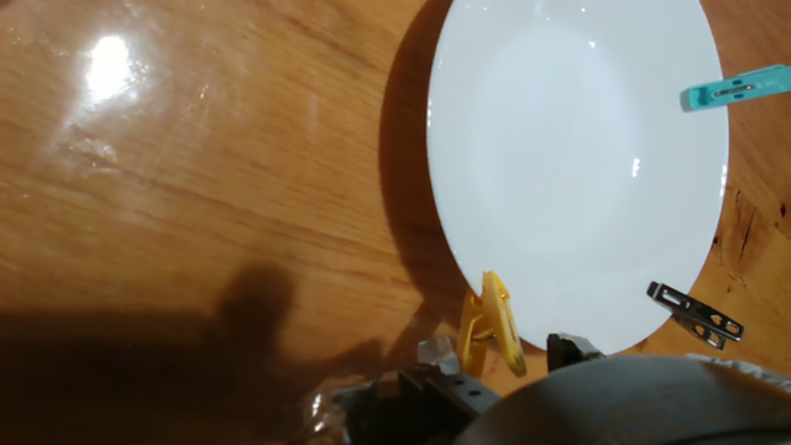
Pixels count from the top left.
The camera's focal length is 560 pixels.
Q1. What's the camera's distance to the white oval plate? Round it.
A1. The white oval plate sits about 0.29 m away.

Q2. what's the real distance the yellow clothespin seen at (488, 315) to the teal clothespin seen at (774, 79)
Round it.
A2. 0.21 m

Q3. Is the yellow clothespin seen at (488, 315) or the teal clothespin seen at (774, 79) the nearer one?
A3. Going with the yellow clothespin.

